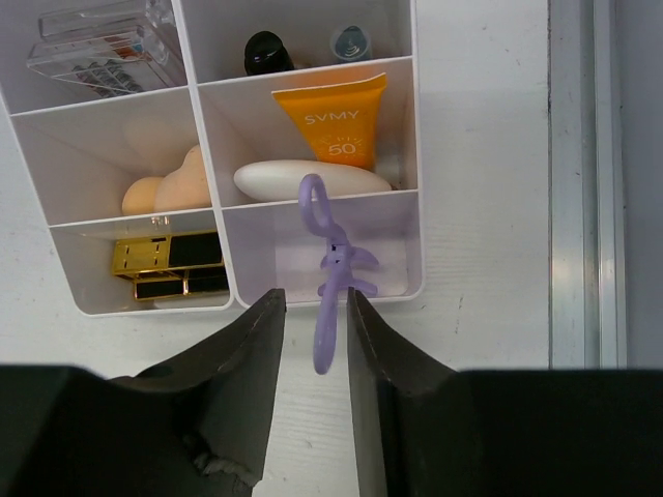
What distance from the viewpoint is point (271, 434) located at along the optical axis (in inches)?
10.57

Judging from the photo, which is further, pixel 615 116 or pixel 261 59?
pixel 615 116

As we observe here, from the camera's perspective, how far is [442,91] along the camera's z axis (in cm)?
27.6

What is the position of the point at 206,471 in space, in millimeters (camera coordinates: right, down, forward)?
(-20, 35, 64)

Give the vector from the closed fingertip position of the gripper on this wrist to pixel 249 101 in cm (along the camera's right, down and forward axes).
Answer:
(-3.2, -8.7, 3.6)

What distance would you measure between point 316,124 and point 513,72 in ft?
0.555

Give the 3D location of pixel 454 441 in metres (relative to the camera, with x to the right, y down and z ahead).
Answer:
(0.010, 0.015, 0.032)

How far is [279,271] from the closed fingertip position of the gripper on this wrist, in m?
0.131

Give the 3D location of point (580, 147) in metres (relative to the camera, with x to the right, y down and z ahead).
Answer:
(0.170, -0.073, 0.274)

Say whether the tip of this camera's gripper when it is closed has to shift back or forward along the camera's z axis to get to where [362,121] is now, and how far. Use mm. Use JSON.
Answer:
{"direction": "forward", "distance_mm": 30}

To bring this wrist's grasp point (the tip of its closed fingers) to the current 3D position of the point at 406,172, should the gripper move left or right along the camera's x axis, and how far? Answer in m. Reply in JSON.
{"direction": "right", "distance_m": 0.046}

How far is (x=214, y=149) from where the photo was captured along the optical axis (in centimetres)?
18.5

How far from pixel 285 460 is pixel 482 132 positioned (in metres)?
0.253

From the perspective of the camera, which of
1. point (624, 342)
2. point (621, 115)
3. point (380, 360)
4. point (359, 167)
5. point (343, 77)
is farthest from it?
point (621, 115)

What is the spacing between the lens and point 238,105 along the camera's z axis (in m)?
0.187

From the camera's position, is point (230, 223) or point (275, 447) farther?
point (275, 447)

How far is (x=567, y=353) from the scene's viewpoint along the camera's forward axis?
249 mm

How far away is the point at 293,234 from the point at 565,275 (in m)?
0.177

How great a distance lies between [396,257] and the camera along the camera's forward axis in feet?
0.867

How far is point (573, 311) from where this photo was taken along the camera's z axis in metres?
0.253

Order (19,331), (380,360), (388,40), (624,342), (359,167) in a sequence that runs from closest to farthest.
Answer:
(380,360), (388,40), (359,167), (624,342), (19,331)

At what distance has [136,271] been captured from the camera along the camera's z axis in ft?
0.790

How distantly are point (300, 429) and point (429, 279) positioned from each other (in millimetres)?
130

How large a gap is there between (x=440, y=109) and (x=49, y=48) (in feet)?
0.741

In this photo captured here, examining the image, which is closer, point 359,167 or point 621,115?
point 359,167

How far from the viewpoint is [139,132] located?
0.217 m

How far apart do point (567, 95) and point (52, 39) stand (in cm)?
31.0
